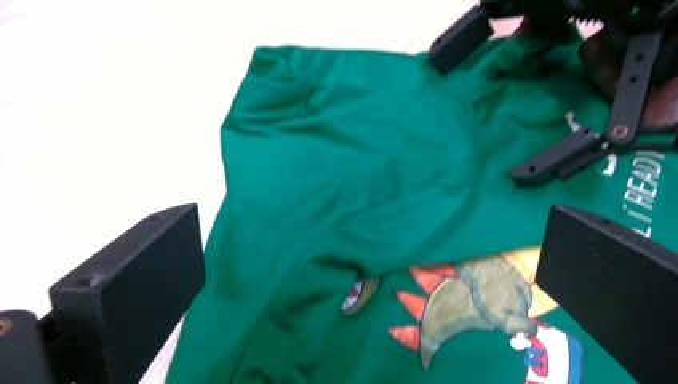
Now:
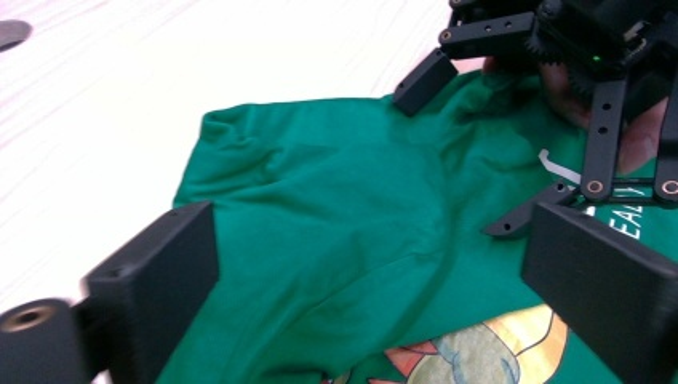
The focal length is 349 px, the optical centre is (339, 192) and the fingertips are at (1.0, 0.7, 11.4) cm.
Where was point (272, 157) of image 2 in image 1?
[316, 93]
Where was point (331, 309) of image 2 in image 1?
[370, 220]
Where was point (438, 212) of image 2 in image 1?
[468, 151]
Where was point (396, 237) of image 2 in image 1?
[429, 167]
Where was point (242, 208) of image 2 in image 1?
[286, 137]
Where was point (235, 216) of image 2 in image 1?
[281, 142]
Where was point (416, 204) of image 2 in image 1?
[448, 141]
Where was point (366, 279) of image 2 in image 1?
[401, 199]
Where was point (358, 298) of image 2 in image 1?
[394, 214]
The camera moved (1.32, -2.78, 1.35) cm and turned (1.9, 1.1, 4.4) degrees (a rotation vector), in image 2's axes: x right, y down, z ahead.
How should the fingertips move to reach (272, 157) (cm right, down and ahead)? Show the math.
Same point in image 1: (316, 93)
Lens distortion: small
With the camera's turn undone = (316, 93) rotated by (-1.9, -1.1, -4.4) degrees = (302, 108)
Disparity in y = 108 - 157 = -49 px
Pixels from centre = 108 - 192 = -84 px
Depth = (focal length * move down - pixels from centre * move ahead) / disparity = (349 * (-2.78) - (-84) * 1.35) / (-49) = (-970.22 - (-113.4)) / (-49) = -856.82 / (-49) = 17.5 cm
Right of the camera = (x - centre x) * depth / focal length = (272 - 339) * 17.5 / 349 = -3.4 cm
Down from the camera = (y - centre y) * depth / focal length = (157 - 192) * 17.5 / 349 = -1.8 cm
From the fingertips = (right, down, depth) - fingertips = (-3.4, -1.8, 17.5) - (1.0, 0.7, 11.4) = (-4.4, -2.5, 6.1) cm
Between the fingers? no
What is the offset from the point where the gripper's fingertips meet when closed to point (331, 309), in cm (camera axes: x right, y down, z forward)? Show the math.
Same point in image 1: (370, 220)
Lens distortion: small
With the camera's turn undone = (370, 220) rotated by (-1.9, -1.1, -4.4) degrees = (366, 229)
Disparity in y = 229 - 309 = -80 px
Pixels from centre = 229 - 192 = 37 px
Depth = (focal length * move down - pixels from centre * move ahead) / disparity = (349 * (-2.78) - 37 * 1.35) / (-80) = (-970.22 - 49.95) / (-80) = -1020.17 / (-80) = 12.8 cm
Right of the camera = (x - centre x) * depth / focal length = (331 - 339) * 12.8 / 349 = -0.3 cm
Down from the camera = (y - centre y) * depth / focal length = (309 - 192) * 12.8 / 349 = 4.3 cm
From the fingertips = (right, down, depth) - fingertips = (-0.3, 4.3, 12.8) - (1.0, 0.7, 11.4) = (-1.3, 3.6, 1.4) cm
Between the fingers? no
